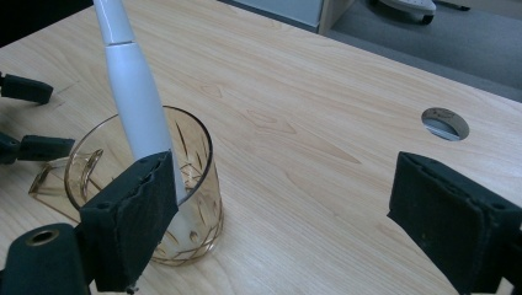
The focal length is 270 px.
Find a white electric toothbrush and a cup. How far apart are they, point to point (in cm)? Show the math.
White electric toothbrush: pixel (133, 85), depth ~ 13.7 cm
Cup: pixel (100, 159), depth ~ 16.1 cm
Offset across the image ~ 5.0 cm
Depth offset = 16.1 - 13.7 = 2.4 cm
Total distance = sqrt(offset across the image**2 + depth offset**2) = sqrt(5.0**2 + 2.4**2) = 5.5 cm
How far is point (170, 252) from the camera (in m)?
0.175
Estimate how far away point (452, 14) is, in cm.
152.3
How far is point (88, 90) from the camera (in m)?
0.324
